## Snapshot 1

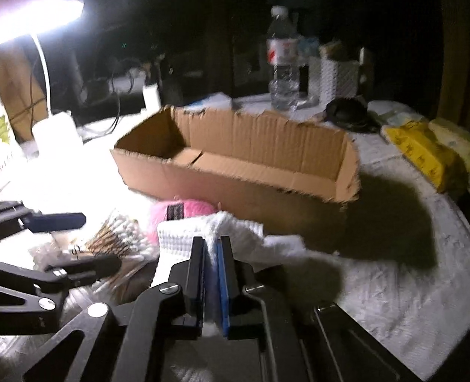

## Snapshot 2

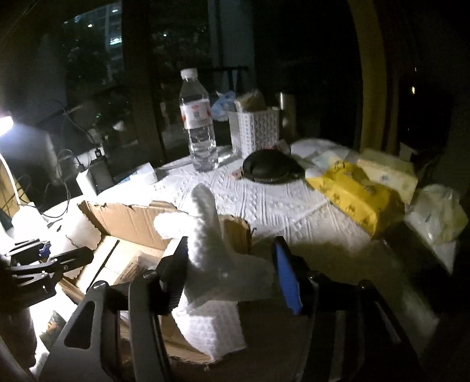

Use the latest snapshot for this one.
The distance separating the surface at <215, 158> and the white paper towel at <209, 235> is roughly 30.2 centimeters.
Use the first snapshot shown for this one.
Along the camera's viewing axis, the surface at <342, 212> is 15.9 centimeters out.
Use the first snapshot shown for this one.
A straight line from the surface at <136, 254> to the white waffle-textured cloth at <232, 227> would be 7.7 centimeters long.
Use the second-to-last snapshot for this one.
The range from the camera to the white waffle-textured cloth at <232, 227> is 15.1 centimeters.
